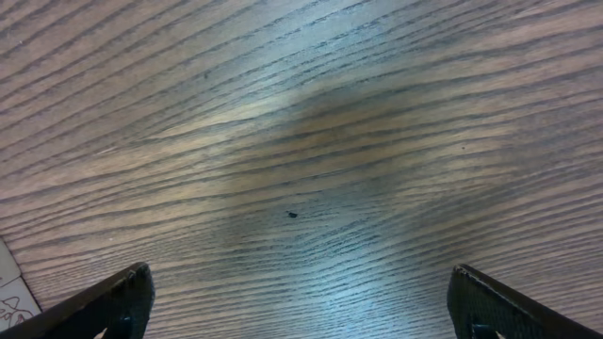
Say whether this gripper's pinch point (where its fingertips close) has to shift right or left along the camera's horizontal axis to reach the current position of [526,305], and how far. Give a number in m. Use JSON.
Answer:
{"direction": "right", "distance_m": 0.050}

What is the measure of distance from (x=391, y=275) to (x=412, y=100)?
91 mm

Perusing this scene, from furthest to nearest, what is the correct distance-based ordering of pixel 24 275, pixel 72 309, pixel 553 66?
pixel 24 275
pixel 553 66
pixel 72 309

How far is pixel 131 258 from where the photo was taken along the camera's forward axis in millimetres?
177

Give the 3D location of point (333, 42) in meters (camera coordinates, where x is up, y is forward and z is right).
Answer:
(0.057, 0.139, 0.016)

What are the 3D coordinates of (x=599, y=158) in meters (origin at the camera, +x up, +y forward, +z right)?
(0.004, 0.139, 0.138)

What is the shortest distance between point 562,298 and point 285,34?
0.632 feet

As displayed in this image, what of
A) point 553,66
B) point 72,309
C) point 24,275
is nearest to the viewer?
point 72,309

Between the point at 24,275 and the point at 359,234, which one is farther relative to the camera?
the point at 24,275

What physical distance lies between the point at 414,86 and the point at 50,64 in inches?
7.14

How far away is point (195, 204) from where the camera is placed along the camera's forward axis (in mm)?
165

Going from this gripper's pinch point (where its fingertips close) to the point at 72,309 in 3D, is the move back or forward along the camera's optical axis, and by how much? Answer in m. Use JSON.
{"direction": "back", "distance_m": 0.031}

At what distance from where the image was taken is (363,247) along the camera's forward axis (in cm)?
16.1

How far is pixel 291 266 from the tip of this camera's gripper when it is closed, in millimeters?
76

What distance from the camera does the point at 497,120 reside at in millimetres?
139

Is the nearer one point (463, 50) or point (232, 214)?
point (463, 50)

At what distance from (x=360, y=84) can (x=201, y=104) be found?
0.078m

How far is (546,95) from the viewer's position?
0.135m

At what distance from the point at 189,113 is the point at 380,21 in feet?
0.329

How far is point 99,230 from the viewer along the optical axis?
0.573 ft

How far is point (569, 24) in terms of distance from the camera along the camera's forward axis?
128 millimetres

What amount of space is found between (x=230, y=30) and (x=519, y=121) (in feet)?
0.459

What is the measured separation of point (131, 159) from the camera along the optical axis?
0.162m

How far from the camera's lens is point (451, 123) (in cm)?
14.2

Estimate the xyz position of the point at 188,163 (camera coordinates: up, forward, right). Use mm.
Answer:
(3, 160, -57)

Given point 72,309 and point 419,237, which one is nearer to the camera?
point 72,309

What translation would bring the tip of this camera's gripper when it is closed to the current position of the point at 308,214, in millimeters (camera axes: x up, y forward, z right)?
(11, 65, 5)
